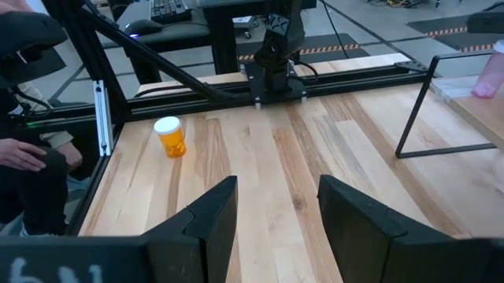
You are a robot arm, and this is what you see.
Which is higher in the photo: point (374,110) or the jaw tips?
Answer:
In the photo, point (374,110) appears higher than the jaw tips.
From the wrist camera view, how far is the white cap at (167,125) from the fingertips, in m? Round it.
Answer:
Something like 0.38 metres.
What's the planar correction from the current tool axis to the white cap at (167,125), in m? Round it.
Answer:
The gripper should go 0.17 metres to the left and 0.07 metres down.
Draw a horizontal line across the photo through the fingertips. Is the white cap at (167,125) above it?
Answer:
Yes.
